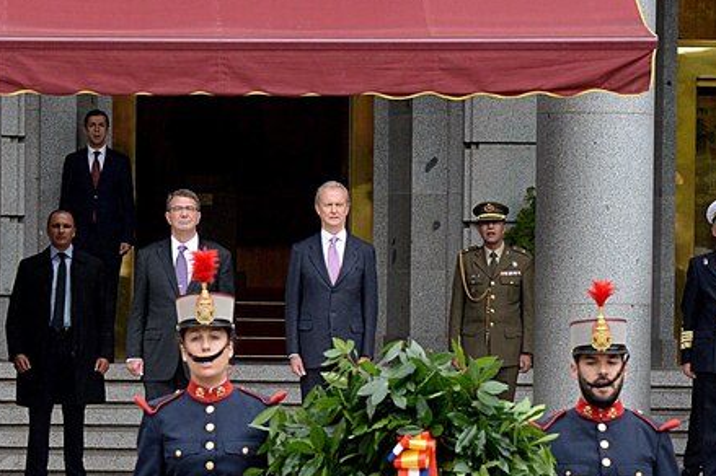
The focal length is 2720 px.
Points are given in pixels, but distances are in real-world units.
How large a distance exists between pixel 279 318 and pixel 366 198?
1.28m

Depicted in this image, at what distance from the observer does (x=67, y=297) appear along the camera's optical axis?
18447mm

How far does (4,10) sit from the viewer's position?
56.2ft

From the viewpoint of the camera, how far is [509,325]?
18.4 m

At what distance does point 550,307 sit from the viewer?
18.0m

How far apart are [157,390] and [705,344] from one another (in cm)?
370

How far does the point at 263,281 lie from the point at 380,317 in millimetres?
1053

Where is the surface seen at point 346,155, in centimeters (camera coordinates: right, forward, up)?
(-10, 2355, 71)

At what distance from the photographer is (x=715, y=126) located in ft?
78.1

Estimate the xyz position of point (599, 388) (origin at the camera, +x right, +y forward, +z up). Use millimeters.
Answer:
(821, 9232, -513)

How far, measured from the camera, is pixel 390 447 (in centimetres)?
857

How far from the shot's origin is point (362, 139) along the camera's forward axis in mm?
23520

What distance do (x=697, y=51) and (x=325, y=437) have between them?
51.4ft

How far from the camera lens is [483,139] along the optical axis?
878 inches

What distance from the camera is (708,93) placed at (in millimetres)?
23832

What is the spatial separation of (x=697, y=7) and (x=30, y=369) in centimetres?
814

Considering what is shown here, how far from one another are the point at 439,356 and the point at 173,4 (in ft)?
29.8

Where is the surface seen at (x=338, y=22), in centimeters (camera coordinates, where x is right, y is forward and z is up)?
(-12, 1738, 137)
